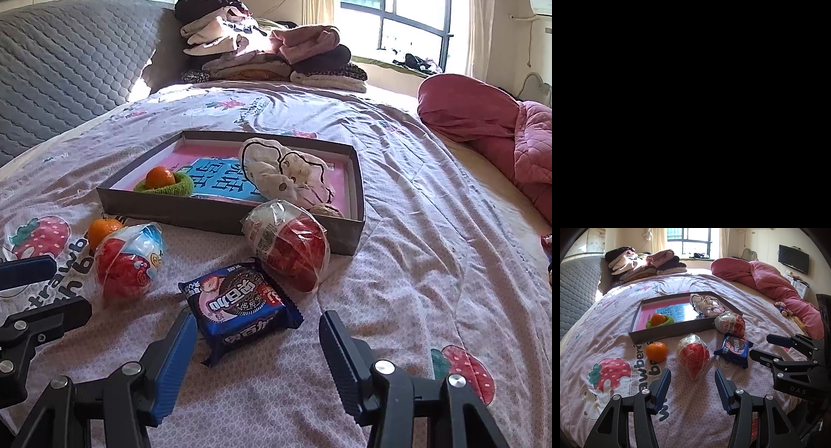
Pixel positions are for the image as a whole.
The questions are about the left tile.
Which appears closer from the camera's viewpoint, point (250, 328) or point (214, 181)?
point (250, 328)

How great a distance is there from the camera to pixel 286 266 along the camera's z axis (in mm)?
183

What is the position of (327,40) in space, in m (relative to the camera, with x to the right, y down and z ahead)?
(0.265, -0.902, 1.026)

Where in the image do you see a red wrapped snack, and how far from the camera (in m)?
[126, 266], 0.153 m

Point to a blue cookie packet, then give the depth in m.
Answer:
(241, 305), 0.158 m

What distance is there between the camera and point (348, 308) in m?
0.185

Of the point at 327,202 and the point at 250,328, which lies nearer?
the point at 250,328

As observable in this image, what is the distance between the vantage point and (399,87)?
235.3 cm

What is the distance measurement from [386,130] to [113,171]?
586mm

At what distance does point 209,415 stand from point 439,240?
0.890 ft

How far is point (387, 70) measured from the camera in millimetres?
2288

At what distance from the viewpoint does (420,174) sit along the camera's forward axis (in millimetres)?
413

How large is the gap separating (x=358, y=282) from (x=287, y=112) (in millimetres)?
551

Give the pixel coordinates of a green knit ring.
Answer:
(182,185)

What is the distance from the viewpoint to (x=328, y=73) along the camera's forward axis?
1.129 metres

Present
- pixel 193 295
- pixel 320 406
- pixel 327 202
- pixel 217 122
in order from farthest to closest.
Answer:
pixel 217 122 > pixel 327 202 > pixel 193 295 > pixel 320 406

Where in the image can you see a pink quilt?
(539, 148)

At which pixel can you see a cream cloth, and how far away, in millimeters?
[287, 177], 277 millimeters

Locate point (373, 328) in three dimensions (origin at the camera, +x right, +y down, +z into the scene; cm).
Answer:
(7.2, 7.4, 16.8)

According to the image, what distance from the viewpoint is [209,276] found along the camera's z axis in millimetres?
176

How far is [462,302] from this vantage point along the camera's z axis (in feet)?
0.621

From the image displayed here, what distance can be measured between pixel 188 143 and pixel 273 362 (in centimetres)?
41.2

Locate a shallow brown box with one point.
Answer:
(353, 228)
